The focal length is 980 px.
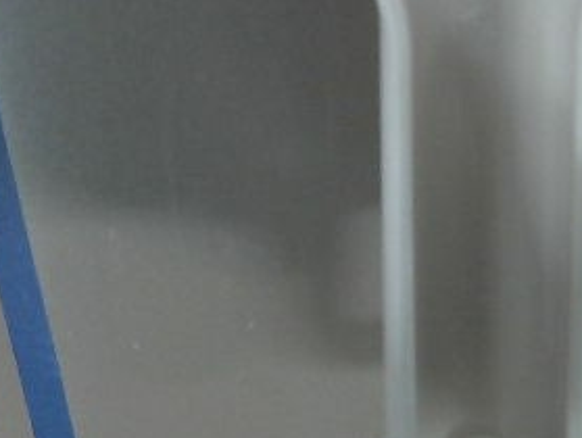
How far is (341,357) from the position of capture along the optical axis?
0.23 metres

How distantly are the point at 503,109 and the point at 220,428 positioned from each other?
122mm

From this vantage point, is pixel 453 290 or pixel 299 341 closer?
pixel 453 290

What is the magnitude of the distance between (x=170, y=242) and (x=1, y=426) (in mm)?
65

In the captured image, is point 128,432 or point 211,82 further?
point 128,432

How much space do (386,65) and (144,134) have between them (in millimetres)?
82

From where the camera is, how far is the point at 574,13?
5.48 inches

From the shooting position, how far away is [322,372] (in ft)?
0.75

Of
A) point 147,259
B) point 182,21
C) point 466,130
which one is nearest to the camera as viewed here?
point 466,130

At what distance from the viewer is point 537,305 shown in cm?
14.8

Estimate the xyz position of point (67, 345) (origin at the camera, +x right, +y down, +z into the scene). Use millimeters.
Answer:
(-51, 29, 232)

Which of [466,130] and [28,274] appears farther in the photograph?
[28,274]

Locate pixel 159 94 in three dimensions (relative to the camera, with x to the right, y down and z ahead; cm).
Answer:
(-2.7, -2.5, 20.8)

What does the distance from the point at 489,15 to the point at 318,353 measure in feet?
0.34

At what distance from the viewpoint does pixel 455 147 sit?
15.0cm

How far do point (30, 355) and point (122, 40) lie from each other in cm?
7.8

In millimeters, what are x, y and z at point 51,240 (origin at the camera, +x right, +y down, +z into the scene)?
(-52, 5, 223)

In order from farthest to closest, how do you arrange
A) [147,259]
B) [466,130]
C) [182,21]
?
[147,259] → [182,21] → [466,130]

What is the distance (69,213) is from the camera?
22.0cm

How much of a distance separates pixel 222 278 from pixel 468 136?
0.288 feet

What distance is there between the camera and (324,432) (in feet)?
0.77

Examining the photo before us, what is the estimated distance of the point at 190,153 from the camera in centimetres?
21.2

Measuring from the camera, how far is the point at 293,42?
0.20 metres
